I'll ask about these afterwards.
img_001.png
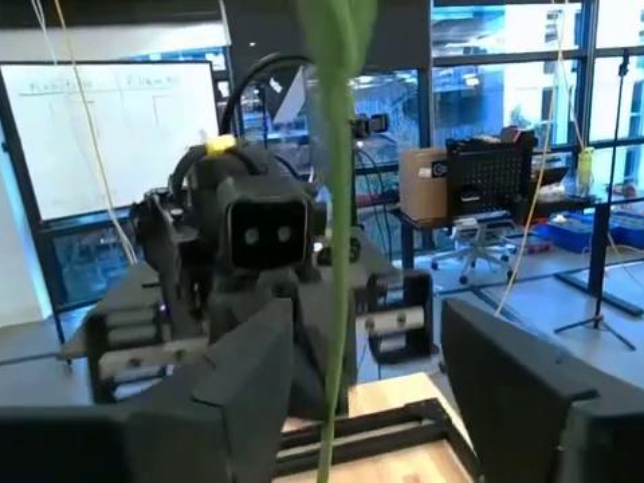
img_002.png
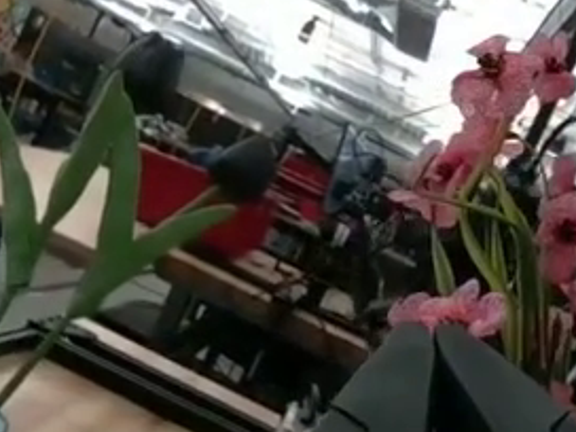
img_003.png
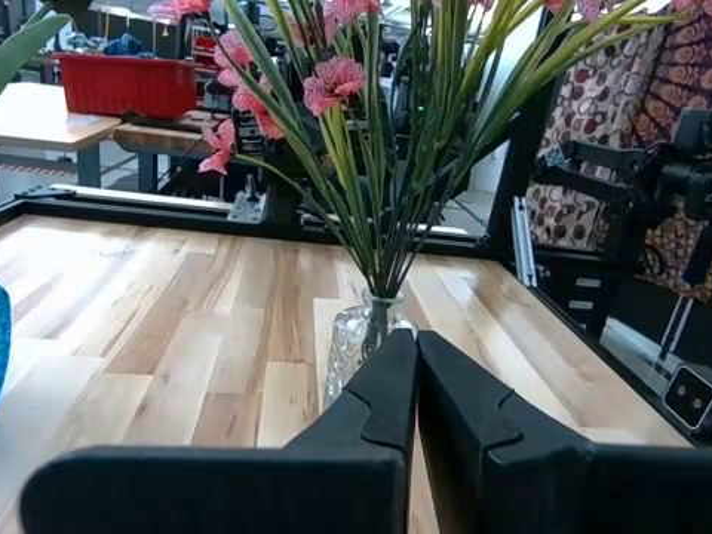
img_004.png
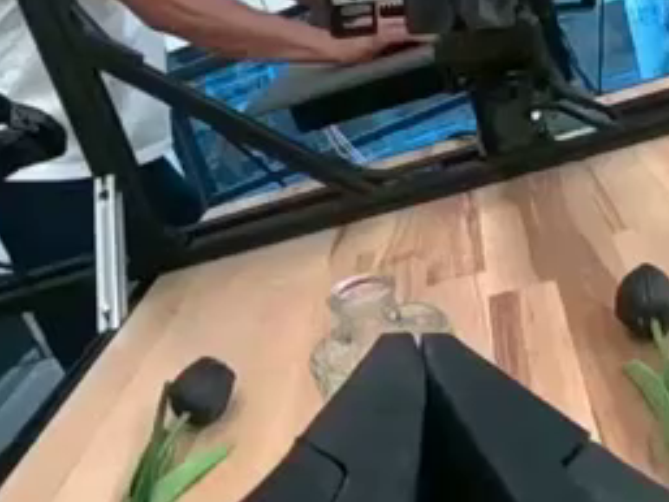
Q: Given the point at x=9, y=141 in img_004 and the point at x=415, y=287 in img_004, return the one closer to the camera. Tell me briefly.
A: The point at x=415, y=287 in img_004 is closer to the camera.
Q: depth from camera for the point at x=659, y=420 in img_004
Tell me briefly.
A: It's roughly 38 cm from the lens.
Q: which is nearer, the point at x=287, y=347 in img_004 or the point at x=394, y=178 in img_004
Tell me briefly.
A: The nearer one is the point at x=287, y=347 in img_004.
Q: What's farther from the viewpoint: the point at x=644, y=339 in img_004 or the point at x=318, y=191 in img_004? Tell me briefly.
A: The point at x=318, y=191 in img_004 is farther.
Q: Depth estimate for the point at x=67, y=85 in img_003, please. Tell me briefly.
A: It's about 182 cm away.
